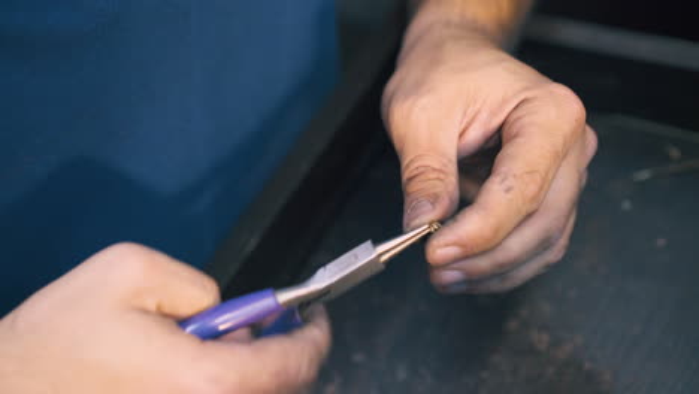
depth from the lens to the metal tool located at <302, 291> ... 29.5 centimetres.
